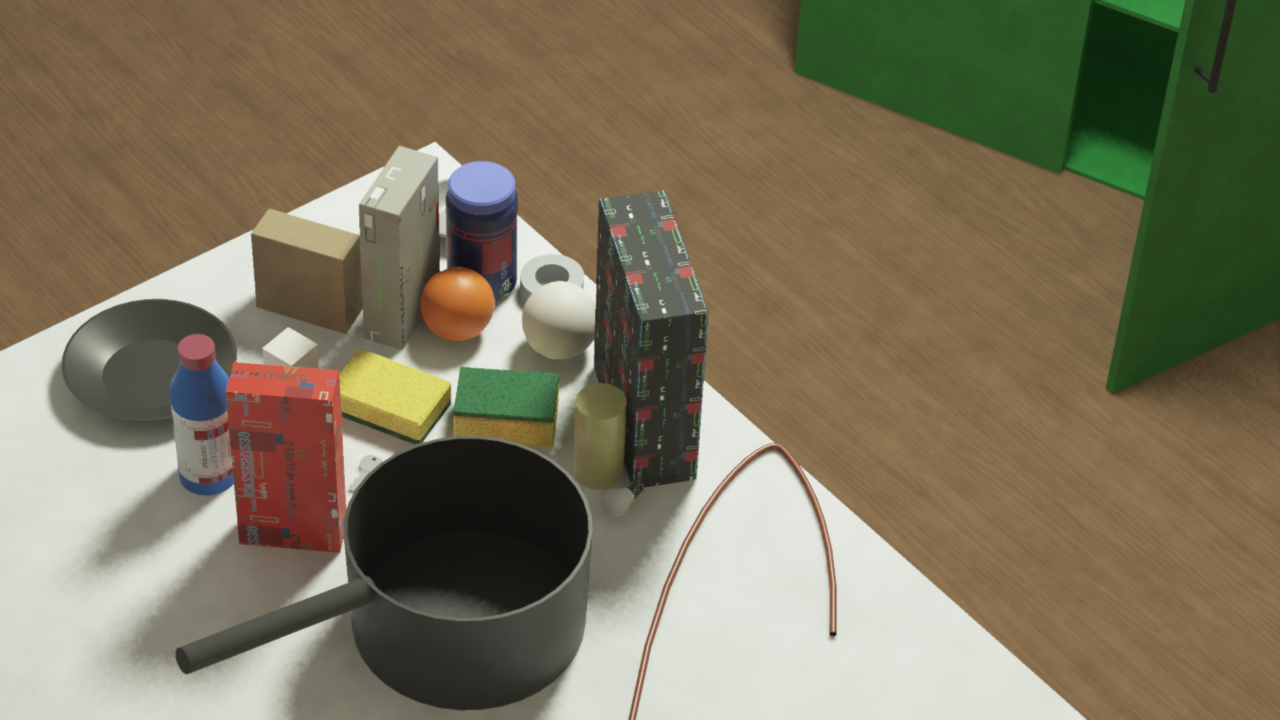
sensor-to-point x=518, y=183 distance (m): 4.15
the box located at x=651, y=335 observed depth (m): 2.46
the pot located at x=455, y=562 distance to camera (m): 2.51
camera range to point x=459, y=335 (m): 2.68
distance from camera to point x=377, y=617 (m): 2.36
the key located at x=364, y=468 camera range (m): 2.59
